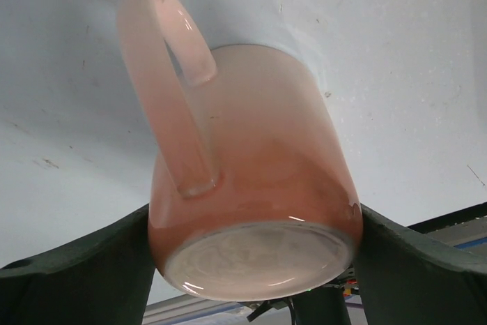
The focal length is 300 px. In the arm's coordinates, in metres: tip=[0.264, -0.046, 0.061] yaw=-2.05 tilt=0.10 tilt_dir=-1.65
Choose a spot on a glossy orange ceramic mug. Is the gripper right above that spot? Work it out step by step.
Glossy orange ceramic mug: pixel (256, 216)
Going straight down, the gripper lands at: (247, 137)
Error right in the picture ~ -0.001 m
Error up in the picture ~ 0.048 m (measured in the arm's xy plane; from this camera angle, the point appears below the landing spot)
Picture right, in the arm's axes = (cos(yaw), sin(yaw)) = (cos(-2.05), sin(-2.05)) = (-0.461, -0.887)
Picture up, in the arm's axes = (-sin(yaw), cos(yaw)) = (0.887, -0.461)
Move = error right * picture right + error up * picture up = -0.001 * (-0.461, -0.887) + 0.048 * (0.887, -0.461) = (0.043, -0.021) m
Target = tip + move = (0.264, -0.046) + (0.043, -0.021) = (0.307, -0.067) m
Distance to move = sqrt(0.043**2 + (-0.021)**2) = 0.048 m
Lined up (within 0.02 m)? 0.048 >= 0.02, so no
